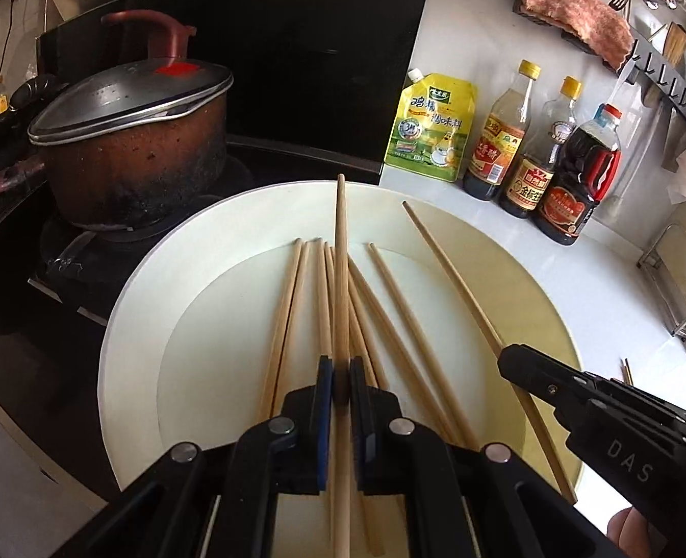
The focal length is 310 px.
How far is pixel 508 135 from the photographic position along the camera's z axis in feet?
1.253

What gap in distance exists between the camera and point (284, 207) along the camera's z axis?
9.53 inches

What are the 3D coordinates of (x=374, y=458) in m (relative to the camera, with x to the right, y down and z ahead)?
(0.008, 0.045, 0.070)

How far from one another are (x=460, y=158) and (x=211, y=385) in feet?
1.585

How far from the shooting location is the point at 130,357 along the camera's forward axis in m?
0.136

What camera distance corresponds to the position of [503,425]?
0.606 ft

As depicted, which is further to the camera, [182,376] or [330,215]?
[330,215]

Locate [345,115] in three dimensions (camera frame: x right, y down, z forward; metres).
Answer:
(0.004, -0.241, 0.415)

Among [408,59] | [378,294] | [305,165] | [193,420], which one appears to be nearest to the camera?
[193,420]

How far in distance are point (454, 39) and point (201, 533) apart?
1.882 feet

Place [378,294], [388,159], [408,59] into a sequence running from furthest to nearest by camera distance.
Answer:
[388,159]
[408,59]
[378,294]

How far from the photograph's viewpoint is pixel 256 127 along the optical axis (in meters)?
0.449

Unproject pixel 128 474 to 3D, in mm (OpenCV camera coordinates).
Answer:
(-86, 78, 85)

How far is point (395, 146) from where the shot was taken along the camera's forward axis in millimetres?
471

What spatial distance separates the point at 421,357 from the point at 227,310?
0.143 metres

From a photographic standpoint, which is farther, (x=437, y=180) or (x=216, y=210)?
(x=437, y=180)

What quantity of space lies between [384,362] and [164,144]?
8.50 inches

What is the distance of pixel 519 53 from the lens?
0.342 metres

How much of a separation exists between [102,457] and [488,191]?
57.5cm

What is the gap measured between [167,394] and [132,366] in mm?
35

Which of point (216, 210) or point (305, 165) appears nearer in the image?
point (216, 210)

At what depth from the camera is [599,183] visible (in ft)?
1.175

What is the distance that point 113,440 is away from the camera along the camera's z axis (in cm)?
9.0
